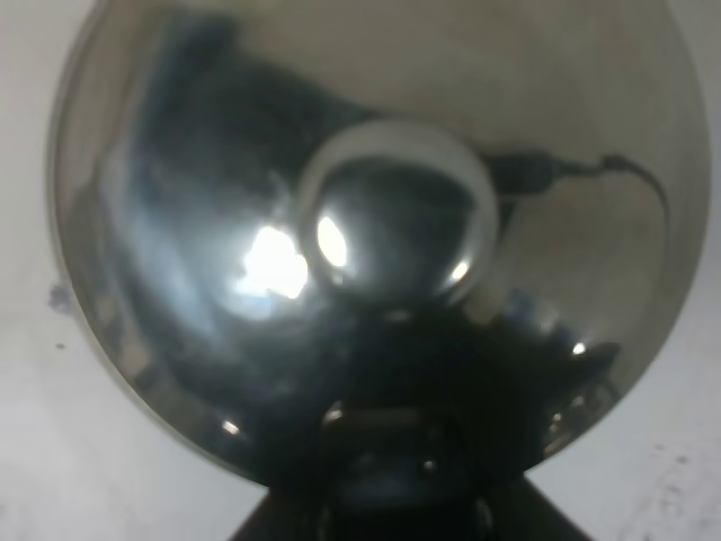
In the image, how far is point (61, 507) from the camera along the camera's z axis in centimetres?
21.8

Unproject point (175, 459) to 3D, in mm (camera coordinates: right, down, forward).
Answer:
(-59, 59, 217)

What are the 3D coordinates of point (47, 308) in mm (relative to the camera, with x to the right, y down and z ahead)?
(-96, 10, 212)

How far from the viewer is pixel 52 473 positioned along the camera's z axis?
21.7 cm

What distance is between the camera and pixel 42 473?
216mm

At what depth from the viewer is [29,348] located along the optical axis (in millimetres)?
213

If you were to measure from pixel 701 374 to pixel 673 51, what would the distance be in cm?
10.2

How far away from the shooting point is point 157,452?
0.217 m

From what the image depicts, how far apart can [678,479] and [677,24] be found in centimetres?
14.4

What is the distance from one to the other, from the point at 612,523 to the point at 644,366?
0.055m

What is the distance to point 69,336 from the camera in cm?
21.3

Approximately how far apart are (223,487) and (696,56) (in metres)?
0.200

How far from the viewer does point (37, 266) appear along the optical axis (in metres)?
0.210

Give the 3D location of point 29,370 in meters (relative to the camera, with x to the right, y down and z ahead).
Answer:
(-0.102, 0.030, 0.213)

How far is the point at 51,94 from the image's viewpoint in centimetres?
20.5

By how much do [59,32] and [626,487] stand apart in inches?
8.94

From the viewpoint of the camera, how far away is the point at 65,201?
20.2 centimetres

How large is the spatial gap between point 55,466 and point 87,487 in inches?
0.47
